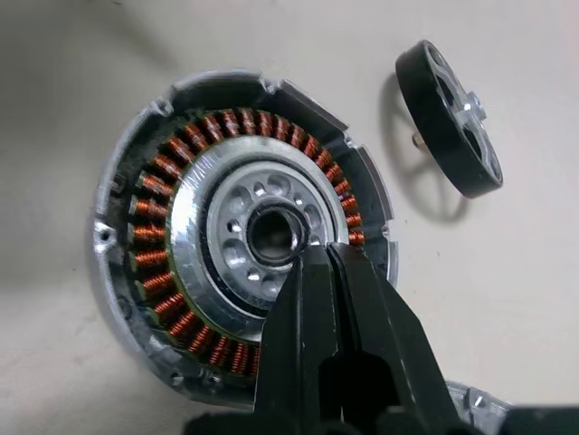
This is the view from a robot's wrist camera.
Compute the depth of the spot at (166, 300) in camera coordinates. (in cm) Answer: 8.9 cm
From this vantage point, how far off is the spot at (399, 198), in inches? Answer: 6.8 in
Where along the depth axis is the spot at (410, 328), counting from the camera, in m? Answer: 0.066 m
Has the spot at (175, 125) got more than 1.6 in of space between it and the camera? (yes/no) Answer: yes
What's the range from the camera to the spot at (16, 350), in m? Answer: 0.083 m
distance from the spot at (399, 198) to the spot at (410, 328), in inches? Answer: 4.6 in
